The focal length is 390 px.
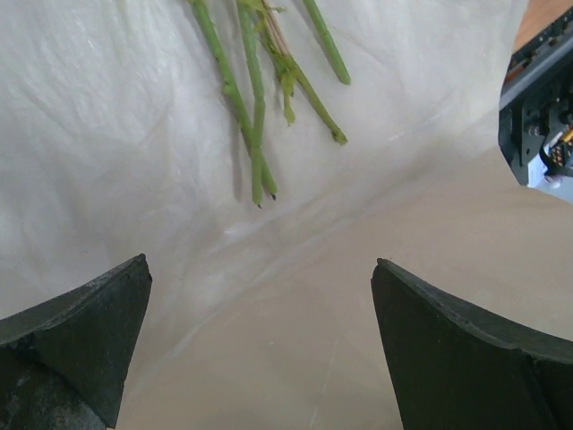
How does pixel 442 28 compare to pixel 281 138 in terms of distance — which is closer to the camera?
pixel 281 138

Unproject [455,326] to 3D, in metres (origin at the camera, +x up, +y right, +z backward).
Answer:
(-0.025, 0.037, -0.087)

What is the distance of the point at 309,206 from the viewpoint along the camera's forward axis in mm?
235

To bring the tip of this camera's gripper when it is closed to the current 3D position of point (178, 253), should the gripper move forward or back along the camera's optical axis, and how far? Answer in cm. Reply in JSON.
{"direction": "forward", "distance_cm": 4.0}

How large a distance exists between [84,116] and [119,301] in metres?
0.078

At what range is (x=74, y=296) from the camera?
9.6 centimetres

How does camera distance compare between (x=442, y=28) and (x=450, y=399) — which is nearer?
(x=450, y=399)

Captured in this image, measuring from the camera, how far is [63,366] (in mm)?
80

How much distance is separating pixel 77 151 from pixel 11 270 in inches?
2.10

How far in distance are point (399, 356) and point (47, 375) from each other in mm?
95

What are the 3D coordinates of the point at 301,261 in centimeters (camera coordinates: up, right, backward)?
(-2.9, 0.9, -24.4)

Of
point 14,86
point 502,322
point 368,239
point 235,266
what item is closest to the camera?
point 502,322

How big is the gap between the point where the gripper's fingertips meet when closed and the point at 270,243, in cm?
7.6

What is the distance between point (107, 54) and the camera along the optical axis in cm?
14.5

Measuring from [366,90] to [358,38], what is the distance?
1.16 inches

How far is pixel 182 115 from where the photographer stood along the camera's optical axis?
0.170 metres

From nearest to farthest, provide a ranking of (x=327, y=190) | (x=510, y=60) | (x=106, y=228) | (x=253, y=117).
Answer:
1. (x=106, y=228)
2. (x=253, y=117)
3. (x=327, y=190)
4. (x=510, y=60)

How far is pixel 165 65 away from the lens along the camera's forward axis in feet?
0.522

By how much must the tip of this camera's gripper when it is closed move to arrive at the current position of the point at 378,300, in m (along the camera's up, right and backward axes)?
(-0.012, 0.043, 0.008)

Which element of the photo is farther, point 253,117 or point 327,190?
point 327,190

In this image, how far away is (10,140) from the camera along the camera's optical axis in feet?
0.437

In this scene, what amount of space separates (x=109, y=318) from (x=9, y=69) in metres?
0.095

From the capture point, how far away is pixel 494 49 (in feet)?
0.980

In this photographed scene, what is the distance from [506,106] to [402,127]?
145mm

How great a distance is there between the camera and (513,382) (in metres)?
0.068

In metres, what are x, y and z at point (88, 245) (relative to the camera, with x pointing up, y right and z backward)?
(-0.013, -0.085, -0.160)

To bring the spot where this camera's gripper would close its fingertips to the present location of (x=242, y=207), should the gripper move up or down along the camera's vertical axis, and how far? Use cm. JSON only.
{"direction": "up", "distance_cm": 2.3}
